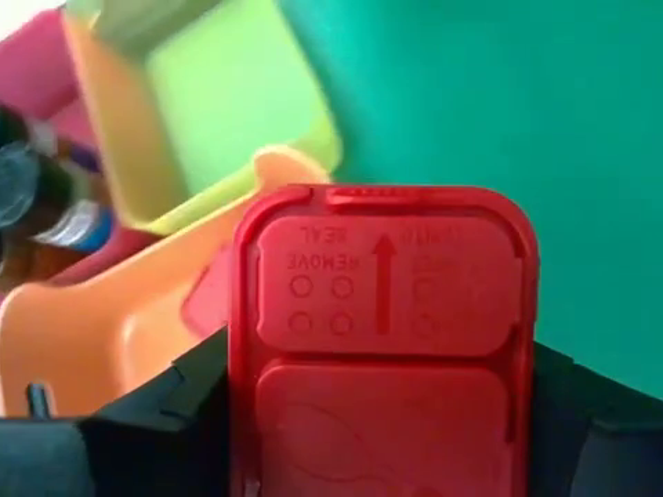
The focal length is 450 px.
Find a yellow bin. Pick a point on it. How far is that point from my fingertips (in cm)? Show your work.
Where the fingertips would meet: pixel (355, 330), depth ≈ 11.0 cm
Yellow bin: pixel (200, 83), depth ≈ 32.3 cm
Ahead = object depth − fingertip depth = 32.3 − 11.0 = 21.3 cm
Right of the fingertips ≈ -9.2 cm
Down from the fingertips ≈ -14.1 cm
Straight-line distance = √(ahead² + right² + down²) = √(21.3² + (-9.2)² + (-14.1)²) = 27.2 cm
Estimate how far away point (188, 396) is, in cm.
6.3
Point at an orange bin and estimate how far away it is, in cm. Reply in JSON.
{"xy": [93, 336], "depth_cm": 28.3}
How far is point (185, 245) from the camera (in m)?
0.254
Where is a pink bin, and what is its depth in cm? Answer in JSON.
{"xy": [22, 71], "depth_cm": 32.2}
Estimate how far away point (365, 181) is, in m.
0.279
